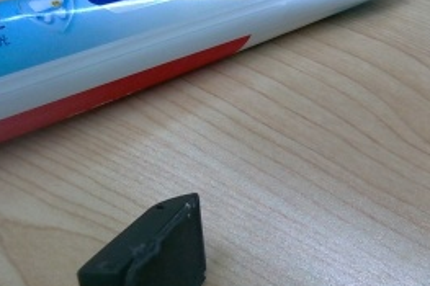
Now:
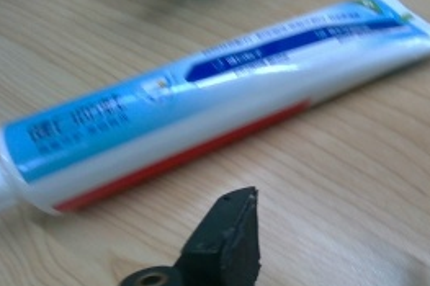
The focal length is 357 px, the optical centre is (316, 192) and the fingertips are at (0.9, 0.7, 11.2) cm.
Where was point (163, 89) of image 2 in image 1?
[58, 9]
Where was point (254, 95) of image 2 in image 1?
[178, 25]
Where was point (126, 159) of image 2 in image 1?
[11, 95]
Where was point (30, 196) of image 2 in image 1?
out of view
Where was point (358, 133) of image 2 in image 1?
[305, 78]
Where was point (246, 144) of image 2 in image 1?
[172, 89]
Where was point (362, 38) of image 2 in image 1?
out of view
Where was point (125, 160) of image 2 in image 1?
[8, 97]
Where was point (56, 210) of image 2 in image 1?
out of view
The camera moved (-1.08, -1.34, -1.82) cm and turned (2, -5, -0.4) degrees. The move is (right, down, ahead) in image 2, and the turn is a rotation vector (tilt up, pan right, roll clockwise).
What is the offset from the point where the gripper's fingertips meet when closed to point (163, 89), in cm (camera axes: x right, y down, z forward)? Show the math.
Same point in image 1: (58, 9)
Lens distortion: small
Corrected for the turn = (58, 9) rotated by (-2, 5, 0.4) degrees = (108, 32)
Shift in y = 32 − 89 = -57 px
Pixels from centre = 32 − 192 = -160 px
Depth = (focal length × move down − pixels from centre × move ahead) / shift = (357 × (-1.34) − (-160) × (-1.82)) / (-57) = (-478.38 − 291.2) / (-57) = -769.58 / (-57) = 13.5 cm
Right of the camera = (x − centre x) × depth / focal length = (163 − 316) × 13.5 / 357 = -5.8 cm
Down from the camera = (y − centre y) × depth / focal length = (89 − 192) × 13.5 / 357 = -3.9 cm
From the fingertips = (right, down, depth) − fingertips = (-5.8, -3.9, 13.5) − (0.9, 0.7, 11.2) = (-6.7, -4.6, 2.3) cm
Would the fingertips close on that exact spot? no
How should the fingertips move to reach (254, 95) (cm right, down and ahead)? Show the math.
Same point in image 1: (178, 25)
Lens distortion: small
Corrected for the turn = (178, 25) rotated by (-2, 5, 0.4) degrees = (216, 44)
Shift in y = 44 − 95 = -51 px
Pixels from centre = 44 − 192 = -148 px
Depth = (focal length × move down − pixels from centre × move ahead) / shift = (357 × (-1.34) − (-148) × (-1.82)) / (-51) = (-478.38 − 269.36) / (-51) = -747.74 / (-51) = 14.7 cm
Right of the camera = (x − centre x) × depth / focal length = (254 − 316) × 14.7 / 357 = -2.6 cm
Down from the camera = (y − centre y) × depth / focal length = (95 − 192) × 14.7 / 357 = -4.0 cm
From the fingertips = (right, down, depth) − fingertips = (-2.6, -4.0, 14.7) − (0.9, 0.7, 11.2) = (-3.5, -4.7, 3.5) cm
Would the fingertips close on that exact spot? no
